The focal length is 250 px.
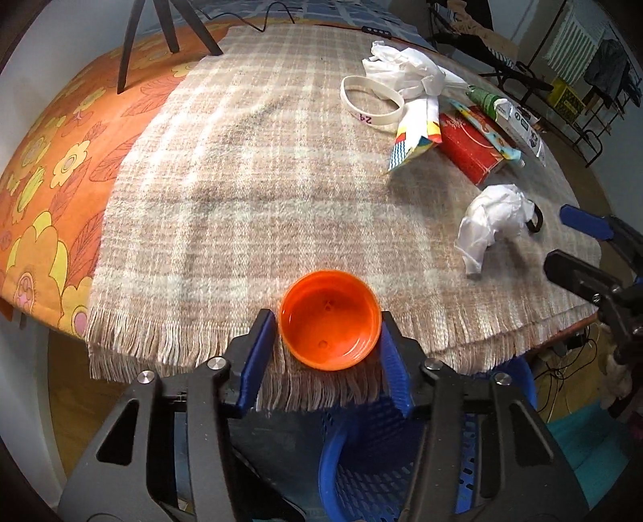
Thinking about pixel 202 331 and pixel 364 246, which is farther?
pixel 364 246

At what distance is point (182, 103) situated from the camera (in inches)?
7.08

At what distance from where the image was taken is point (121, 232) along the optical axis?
125mm

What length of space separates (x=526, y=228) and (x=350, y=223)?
0.635 feet

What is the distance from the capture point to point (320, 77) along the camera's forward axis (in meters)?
0.22

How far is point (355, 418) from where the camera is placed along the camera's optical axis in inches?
6.14

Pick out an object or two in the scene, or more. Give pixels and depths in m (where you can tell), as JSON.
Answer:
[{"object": "plaid cloth", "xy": [257, 169], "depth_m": 0.157}, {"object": "orange plastic cap", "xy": [330, 324], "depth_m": 0.120}, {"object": "blue mesh basket", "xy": [374, 478]}]

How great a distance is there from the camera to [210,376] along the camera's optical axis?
0.07 m

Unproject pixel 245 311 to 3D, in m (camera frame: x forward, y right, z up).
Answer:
(0.123, -0.041, -0.030)

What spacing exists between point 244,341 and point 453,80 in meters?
0.30

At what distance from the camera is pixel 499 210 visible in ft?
0.43

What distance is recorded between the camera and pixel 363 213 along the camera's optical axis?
15.7 centimetres

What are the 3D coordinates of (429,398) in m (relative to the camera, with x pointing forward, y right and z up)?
(0.062, 0.033, -0.045)

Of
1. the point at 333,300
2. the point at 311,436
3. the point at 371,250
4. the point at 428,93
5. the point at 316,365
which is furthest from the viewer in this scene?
the point at 311,436

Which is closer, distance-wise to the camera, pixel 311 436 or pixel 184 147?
pixel 184 147

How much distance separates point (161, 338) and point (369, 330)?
0.365ft

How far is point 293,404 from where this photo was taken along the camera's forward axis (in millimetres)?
113

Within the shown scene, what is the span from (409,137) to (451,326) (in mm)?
138
